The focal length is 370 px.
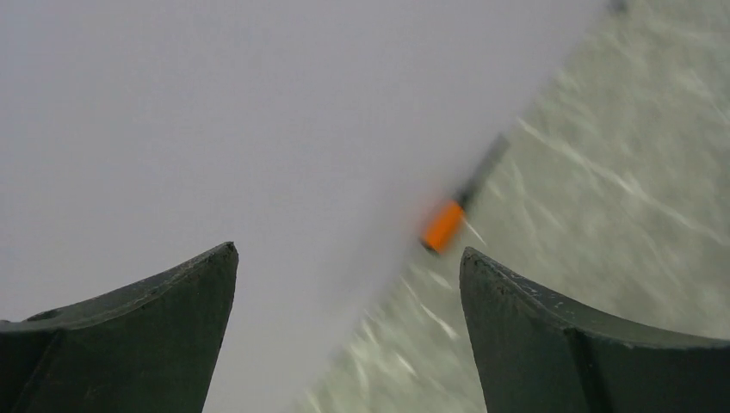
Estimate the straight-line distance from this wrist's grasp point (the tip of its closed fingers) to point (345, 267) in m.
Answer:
0.249

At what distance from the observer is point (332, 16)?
270 mm

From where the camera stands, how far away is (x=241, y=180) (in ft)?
0.907

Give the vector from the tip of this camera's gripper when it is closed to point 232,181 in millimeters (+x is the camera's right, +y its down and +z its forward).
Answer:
(-90, -37, 123)

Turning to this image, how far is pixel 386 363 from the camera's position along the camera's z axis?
0.409 metres

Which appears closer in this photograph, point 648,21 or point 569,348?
point 569,348

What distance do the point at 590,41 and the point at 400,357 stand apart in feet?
1.619

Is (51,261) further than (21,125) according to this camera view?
Yes

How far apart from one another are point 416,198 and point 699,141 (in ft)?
0.969

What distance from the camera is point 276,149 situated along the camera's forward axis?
11.21 inches

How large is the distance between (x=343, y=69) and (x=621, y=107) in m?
0.354

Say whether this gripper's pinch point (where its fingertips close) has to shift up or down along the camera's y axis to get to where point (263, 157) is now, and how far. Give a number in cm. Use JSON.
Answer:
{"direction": "up", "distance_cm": 5.6}

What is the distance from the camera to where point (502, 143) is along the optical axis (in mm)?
493

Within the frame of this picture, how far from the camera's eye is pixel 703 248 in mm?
329

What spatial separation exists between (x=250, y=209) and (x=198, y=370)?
0.620 ft

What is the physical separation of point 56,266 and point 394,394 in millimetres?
317

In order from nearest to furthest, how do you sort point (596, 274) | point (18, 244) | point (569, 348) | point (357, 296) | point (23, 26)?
point (569, 348)
point (23, 26)
point (18, 244)
point (596, 274)
point (357, 296)

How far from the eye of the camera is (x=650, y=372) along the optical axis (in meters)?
0.050

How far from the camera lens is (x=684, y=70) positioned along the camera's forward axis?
0.426 m

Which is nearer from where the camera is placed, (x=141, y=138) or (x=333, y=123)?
(x=141, y=138)

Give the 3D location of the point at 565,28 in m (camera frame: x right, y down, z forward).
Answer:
(0.265, -0.237, 0.485)

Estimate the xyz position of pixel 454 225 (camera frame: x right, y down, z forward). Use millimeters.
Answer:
(108, 21, 446)

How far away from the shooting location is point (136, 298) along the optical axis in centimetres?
8.7

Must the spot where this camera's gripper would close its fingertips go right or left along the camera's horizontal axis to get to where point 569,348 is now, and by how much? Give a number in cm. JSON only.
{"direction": "right", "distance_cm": 4.5}

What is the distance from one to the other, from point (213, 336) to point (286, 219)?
198 mm

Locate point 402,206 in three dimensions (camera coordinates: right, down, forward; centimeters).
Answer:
(4.3, -0.3, 41.4)

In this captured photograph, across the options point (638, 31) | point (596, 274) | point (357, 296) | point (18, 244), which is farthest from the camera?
point (638, 31)
